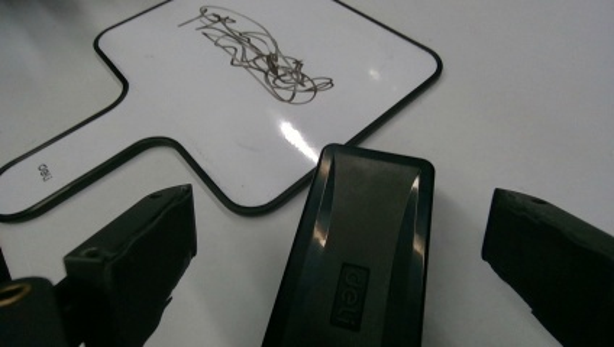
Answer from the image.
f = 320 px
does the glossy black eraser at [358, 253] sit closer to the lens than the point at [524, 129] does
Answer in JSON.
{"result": true}
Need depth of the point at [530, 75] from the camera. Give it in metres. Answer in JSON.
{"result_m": 0.192}
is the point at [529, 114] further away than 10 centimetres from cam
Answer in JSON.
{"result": true}
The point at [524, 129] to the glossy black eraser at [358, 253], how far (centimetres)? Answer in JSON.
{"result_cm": 12.8}
